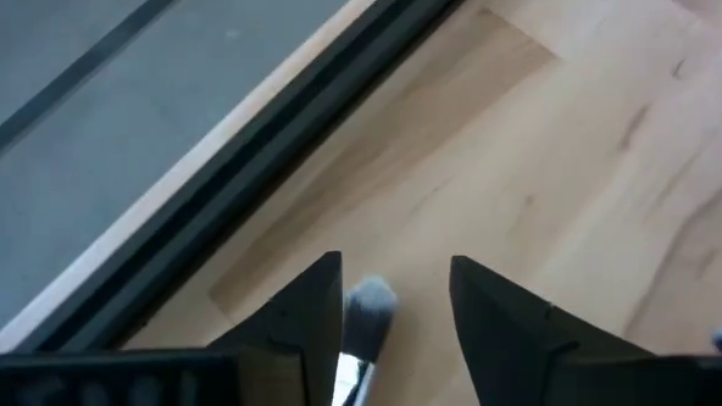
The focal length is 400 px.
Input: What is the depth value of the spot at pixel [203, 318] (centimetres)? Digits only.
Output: 14.9
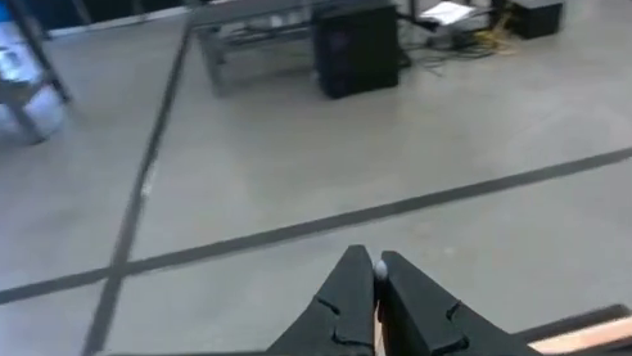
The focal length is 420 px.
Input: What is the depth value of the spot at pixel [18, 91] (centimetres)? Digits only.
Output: 258.3
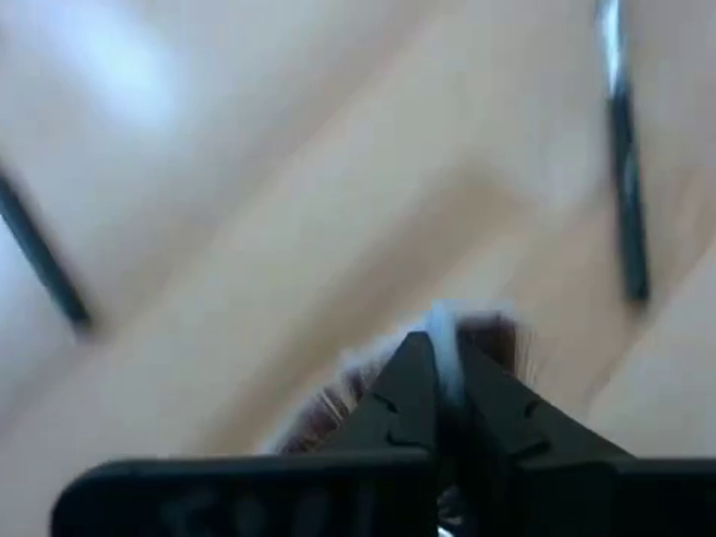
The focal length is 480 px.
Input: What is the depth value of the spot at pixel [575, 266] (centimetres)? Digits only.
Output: 16.3
